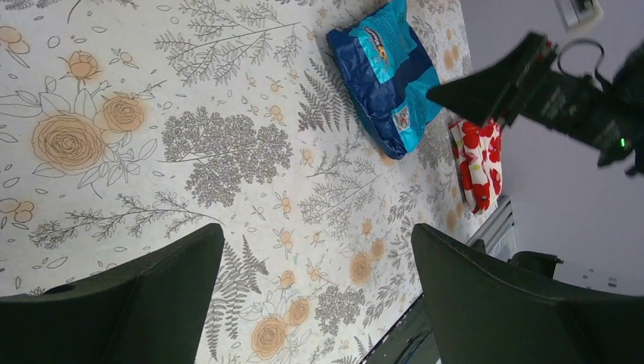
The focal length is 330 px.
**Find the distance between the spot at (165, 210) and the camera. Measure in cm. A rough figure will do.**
26cm

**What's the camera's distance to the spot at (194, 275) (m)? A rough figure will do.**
0.11m

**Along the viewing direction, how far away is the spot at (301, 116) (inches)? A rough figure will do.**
14in

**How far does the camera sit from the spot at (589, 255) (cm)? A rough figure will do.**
74cm

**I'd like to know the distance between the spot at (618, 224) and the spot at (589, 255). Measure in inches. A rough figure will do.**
4in

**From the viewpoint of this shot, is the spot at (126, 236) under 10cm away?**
No

